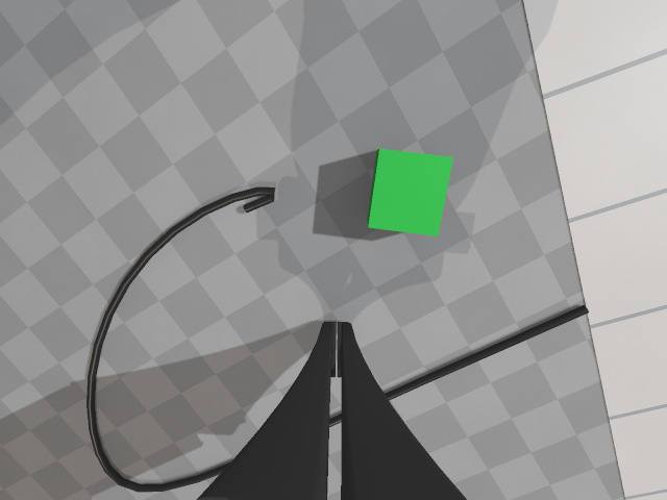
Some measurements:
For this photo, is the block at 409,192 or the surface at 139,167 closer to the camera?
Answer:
block at 409,192
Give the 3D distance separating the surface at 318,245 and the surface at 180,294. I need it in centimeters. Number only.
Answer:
7.0
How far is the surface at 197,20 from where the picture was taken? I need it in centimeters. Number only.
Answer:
12.9
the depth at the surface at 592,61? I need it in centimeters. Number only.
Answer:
12.3
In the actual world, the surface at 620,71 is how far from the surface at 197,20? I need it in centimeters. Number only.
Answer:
15.8
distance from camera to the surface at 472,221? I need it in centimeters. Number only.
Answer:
14.1
